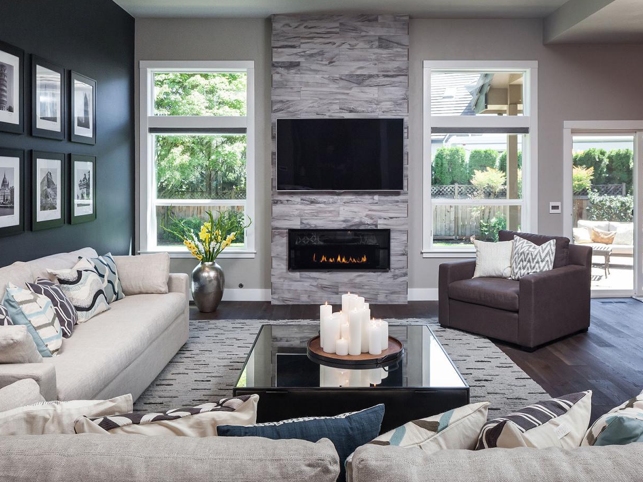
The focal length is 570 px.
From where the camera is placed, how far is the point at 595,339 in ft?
15.4

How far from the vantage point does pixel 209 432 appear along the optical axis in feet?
4.16

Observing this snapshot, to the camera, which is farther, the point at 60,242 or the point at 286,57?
the point at 286,57

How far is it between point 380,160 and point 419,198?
637 millimetres

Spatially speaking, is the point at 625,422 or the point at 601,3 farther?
the point at 601,3

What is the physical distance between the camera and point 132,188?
20.3ft

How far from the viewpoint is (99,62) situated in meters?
5.19

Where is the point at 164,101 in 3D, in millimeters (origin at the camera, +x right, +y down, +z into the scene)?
(-1720, -1533, 6251)

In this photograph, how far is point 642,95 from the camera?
20.6ft

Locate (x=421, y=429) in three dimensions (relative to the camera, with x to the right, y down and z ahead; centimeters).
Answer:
(21, 40, 121)

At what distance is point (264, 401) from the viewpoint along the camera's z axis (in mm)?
2558

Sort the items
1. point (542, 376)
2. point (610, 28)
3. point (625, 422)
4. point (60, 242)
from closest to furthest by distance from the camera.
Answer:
point (625, 422) → point (542, 376) → point (60, 242) → point (610, 28)

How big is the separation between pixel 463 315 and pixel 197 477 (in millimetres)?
4164

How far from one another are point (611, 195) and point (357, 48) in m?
3.29

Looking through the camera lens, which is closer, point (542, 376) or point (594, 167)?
point (542, 376)

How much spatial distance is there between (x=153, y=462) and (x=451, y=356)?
3.42m

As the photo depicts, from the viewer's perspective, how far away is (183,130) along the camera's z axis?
20.5ft

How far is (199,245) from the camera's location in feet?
20.6

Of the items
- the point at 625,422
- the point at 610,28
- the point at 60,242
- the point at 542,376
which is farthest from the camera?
the point at 610,28

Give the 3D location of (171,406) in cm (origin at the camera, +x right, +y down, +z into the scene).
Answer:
(-86, 95, 326)

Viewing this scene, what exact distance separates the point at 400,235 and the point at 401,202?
354 mm

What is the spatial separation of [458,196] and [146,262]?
3.52 m

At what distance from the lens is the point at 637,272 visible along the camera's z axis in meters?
6.44
